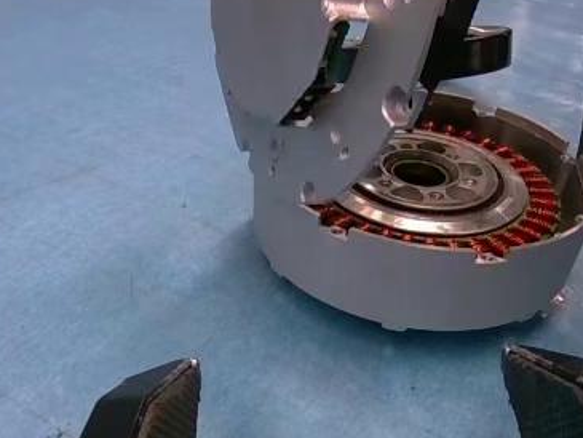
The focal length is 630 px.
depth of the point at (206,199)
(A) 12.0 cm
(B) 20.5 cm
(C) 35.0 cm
B
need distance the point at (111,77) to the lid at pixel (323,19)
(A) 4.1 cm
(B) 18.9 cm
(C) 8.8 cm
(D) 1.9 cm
B
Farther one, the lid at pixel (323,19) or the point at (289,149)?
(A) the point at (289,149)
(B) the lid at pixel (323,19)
A
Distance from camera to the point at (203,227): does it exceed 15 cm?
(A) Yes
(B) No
A
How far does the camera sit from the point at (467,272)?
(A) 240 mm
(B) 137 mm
B
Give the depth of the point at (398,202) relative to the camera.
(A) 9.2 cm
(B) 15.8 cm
B
